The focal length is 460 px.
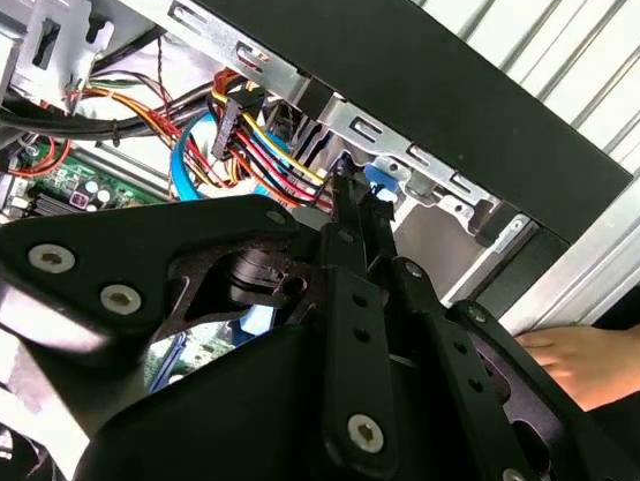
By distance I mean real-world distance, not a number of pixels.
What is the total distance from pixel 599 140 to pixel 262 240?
0.352 m

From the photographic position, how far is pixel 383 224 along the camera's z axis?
14.9 cm

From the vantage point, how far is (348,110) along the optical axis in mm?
161

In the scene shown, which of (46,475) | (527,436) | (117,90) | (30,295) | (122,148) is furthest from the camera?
(46,475)

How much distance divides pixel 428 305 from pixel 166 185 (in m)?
0.270

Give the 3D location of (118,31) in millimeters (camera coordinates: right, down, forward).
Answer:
(-128, -132, 289)

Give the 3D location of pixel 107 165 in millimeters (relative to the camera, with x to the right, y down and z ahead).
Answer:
(-151, -53, 326)

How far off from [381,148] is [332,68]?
35mm

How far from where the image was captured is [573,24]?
1.017ft

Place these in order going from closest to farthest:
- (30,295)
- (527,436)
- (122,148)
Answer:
(30,295)
(527,436)
(122,148)

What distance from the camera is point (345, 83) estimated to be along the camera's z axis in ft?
0.503

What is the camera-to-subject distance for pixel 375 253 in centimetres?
13.5

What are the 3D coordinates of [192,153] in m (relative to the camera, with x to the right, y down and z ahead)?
(-0.075, -0.051, 0.268)

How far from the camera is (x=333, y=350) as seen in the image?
76 mm

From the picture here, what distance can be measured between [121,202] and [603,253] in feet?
1.344

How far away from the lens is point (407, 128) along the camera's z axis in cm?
16.2

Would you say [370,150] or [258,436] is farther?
[370,150]

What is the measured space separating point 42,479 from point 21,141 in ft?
0.850

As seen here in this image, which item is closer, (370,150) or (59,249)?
(59,249)

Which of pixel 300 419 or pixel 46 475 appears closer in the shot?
pixel 300 419

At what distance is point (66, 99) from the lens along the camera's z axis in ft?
0.832

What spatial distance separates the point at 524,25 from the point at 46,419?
348mm

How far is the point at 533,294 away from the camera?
0.427 metres
